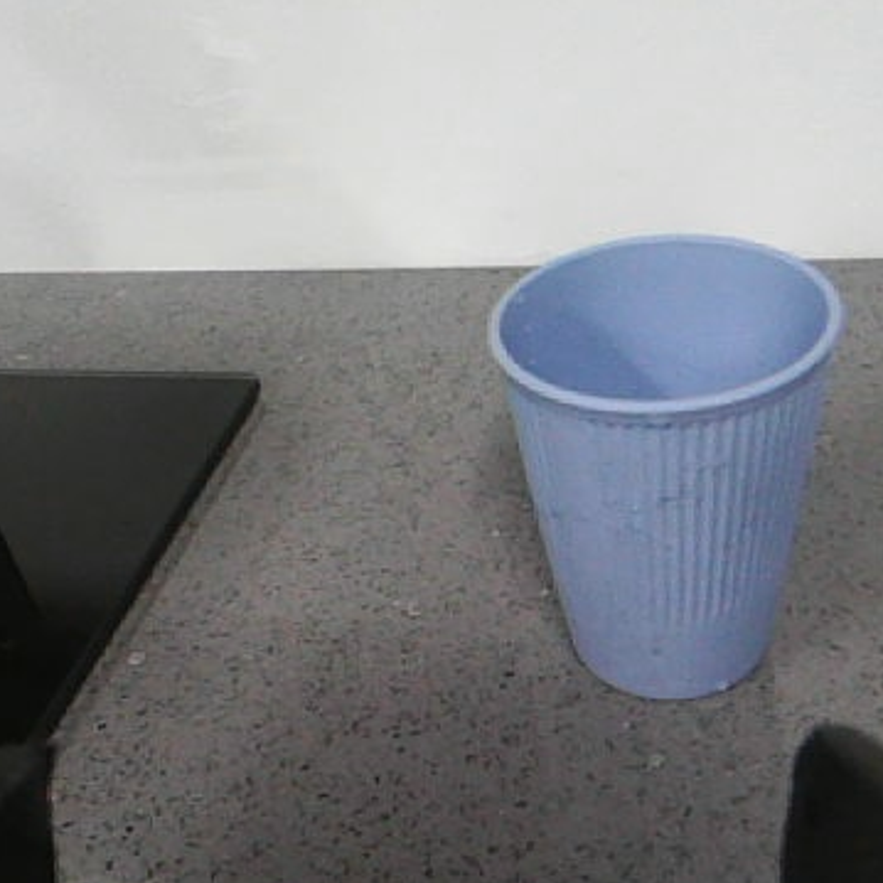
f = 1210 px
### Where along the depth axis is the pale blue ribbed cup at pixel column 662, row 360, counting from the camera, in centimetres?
about 33.5 centimetres

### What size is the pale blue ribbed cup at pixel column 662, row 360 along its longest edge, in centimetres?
about 11.9 centimetres

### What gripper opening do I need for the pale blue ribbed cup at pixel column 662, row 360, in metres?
about 0.071 metres

